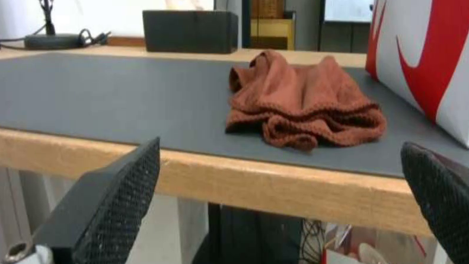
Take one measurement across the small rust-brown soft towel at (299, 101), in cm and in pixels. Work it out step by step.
Physical size ≈ 12.2 cm
Edge pixels: (233, 95), (379, 109)
Size in the image = √((379 - 233)² + (109 - 95)²) = 147 px
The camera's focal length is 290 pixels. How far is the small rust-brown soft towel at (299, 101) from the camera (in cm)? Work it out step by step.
Distance from the camera = focal length × physical size / size in the image = 290 × 12.2 / 147 = 24.1 cm
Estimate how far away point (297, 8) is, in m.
2.67
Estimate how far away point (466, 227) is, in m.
0.09
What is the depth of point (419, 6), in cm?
27.4
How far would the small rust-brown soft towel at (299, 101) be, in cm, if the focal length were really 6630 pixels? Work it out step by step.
Distance from the camera = focal length × physical size / size in the image = 6630 × 12.2 / 147 = 550.2 cm
